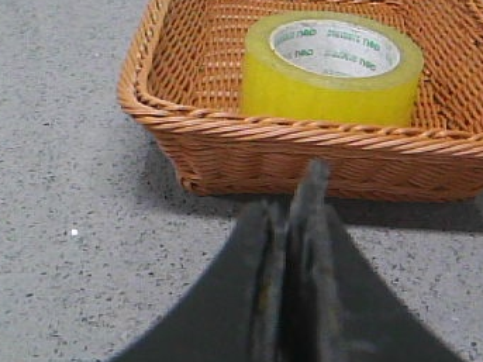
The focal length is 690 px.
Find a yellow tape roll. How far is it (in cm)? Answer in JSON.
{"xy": [355, 61], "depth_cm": 46.6}
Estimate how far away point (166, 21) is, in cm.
45.4
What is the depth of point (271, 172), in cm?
37.3
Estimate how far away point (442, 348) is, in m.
0.076
